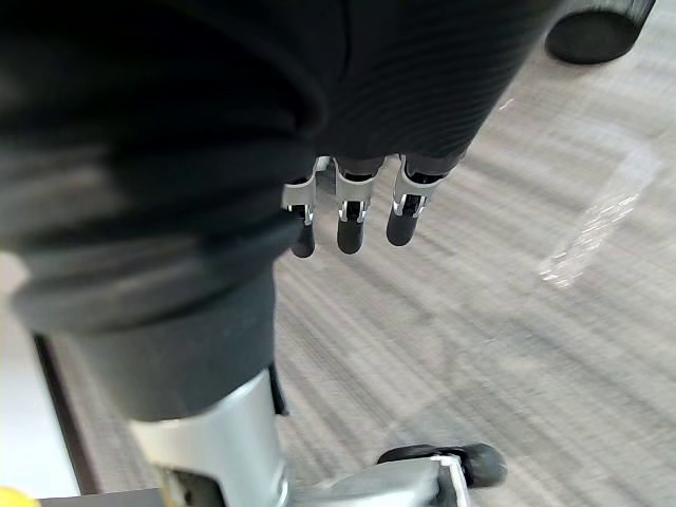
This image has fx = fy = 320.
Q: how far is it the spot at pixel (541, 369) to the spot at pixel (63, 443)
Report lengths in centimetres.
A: 98.7 cm
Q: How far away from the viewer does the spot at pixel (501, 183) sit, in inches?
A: 25.5 in
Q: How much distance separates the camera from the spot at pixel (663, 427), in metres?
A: 0.420 m
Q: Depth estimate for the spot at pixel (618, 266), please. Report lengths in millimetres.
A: 516 mm
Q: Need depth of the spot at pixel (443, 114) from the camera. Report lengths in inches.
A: 2.9 in
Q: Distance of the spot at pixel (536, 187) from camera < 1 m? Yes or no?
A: Yes
